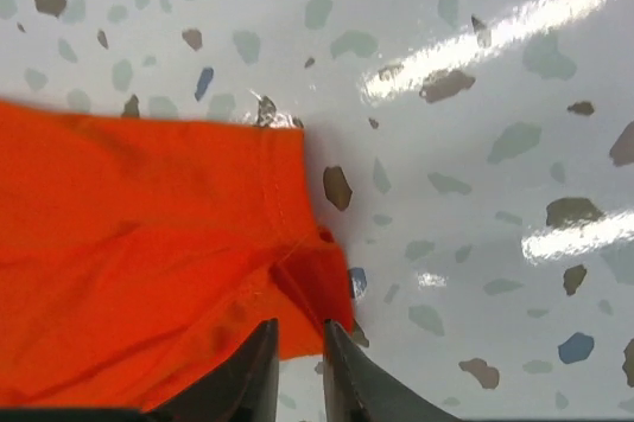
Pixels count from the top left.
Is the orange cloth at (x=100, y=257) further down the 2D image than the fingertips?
No.
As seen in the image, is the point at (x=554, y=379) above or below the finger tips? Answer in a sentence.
The point at (x=554, y=379) appears below the finger tips in the image.
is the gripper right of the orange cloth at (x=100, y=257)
Yes
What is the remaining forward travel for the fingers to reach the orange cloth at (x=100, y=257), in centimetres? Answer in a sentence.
For the fingertips to be even with the orange cloth at (x=100, y=257), the arm must advance 9.6 centimetres.
